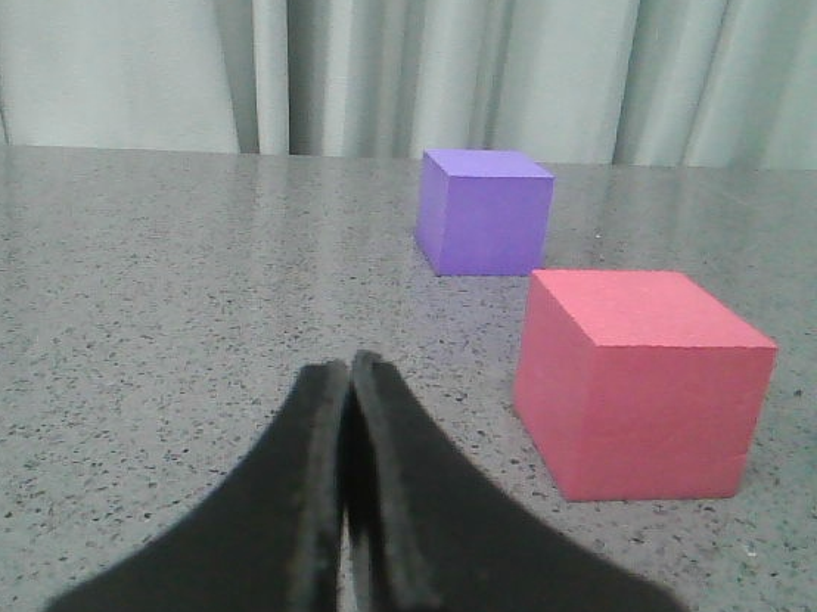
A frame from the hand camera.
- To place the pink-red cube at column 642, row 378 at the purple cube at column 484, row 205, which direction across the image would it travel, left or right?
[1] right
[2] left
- 2
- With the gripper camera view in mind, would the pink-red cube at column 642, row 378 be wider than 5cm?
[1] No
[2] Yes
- 2
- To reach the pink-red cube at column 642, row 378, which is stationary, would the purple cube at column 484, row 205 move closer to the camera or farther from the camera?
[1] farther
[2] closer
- 2
